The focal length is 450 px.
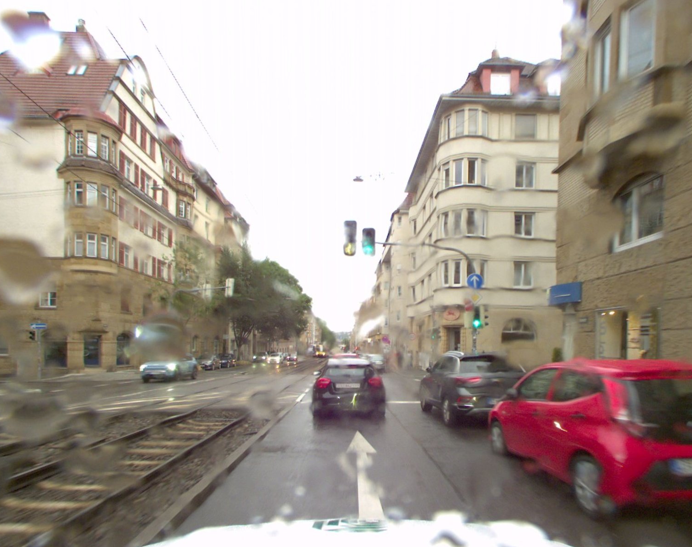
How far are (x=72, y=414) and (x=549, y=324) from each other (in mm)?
27384

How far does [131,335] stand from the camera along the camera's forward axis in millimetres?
33669

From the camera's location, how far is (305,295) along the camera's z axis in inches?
2945

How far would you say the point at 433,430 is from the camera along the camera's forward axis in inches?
334

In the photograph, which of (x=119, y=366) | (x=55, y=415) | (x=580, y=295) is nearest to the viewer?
(x=55, y=415)

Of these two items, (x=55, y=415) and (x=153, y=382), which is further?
(x=153, y=382)

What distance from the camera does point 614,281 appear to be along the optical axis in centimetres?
1137

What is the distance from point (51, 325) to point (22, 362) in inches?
118

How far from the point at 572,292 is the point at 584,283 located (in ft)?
1.23

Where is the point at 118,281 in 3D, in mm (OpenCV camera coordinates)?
(-16298, 668, 32185)

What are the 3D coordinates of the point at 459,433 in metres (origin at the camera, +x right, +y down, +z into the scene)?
(2.14, 2.99, 8.08)

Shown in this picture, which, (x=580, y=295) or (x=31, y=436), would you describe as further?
(x=580, y=295)

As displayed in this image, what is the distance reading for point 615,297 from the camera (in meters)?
11.3

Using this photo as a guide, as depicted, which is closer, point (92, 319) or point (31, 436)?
point (31, 436)

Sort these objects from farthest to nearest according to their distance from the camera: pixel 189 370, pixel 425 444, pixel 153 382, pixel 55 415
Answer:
pixel 189 370, pixel 153 382, pixel 55 415, pixel 425 444

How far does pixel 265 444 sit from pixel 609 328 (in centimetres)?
973

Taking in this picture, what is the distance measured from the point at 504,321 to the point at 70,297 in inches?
1122

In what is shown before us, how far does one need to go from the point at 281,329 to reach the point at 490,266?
4820 cm

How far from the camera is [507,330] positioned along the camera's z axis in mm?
29217

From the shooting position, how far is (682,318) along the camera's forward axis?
8.95 meters

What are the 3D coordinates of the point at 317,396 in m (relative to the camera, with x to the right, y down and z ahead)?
(-0.66, 2.81, 10.05)

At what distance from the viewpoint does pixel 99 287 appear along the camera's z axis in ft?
97.5

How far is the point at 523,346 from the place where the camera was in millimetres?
28805
